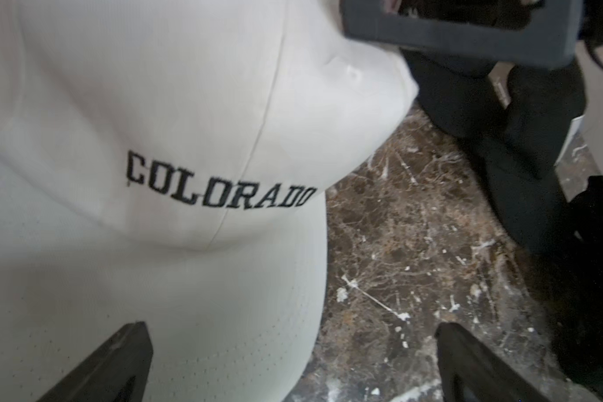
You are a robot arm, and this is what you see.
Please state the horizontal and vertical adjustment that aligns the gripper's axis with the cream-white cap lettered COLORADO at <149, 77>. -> left: 4.8cm, up: 6.9cm
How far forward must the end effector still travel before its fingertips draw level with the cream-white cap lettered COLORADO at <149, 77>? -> 4.1cm
